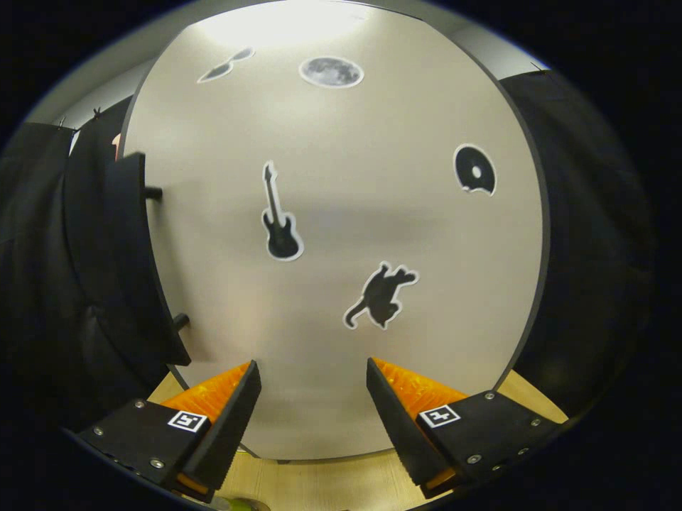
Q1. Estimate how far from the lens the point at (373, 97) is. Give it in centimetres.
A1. Around 12.1 cm

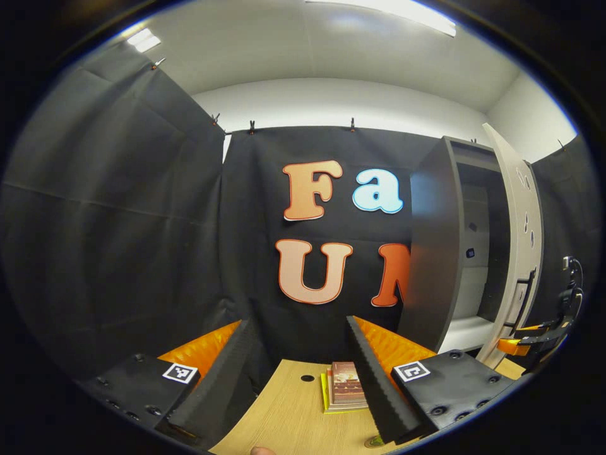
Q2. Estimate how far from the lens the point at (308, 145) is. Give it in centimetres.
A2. Around 99.5 cm

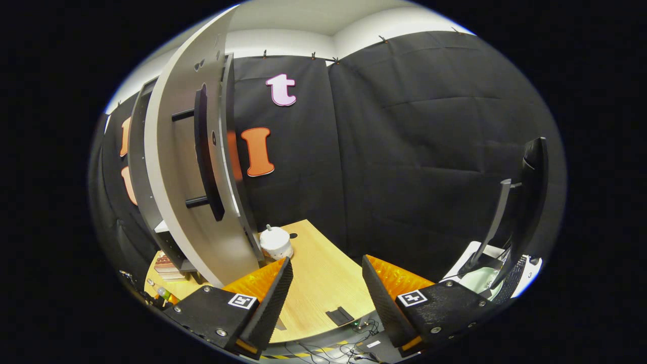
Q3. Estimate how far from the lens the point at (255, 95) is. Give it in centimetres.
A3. Around 23.4 cm

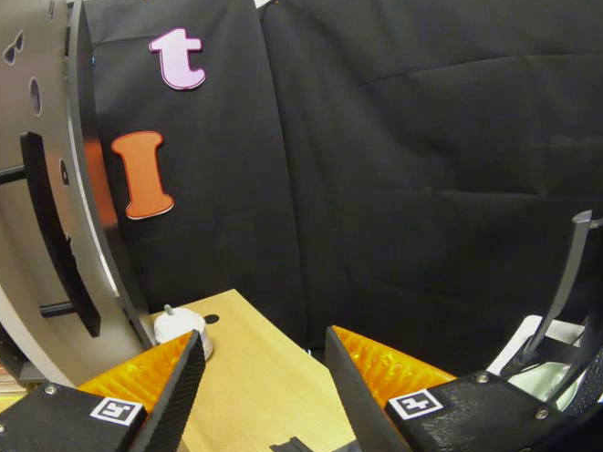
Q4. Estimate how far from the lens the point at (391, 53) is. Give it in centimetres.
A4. Around 20.9 cm

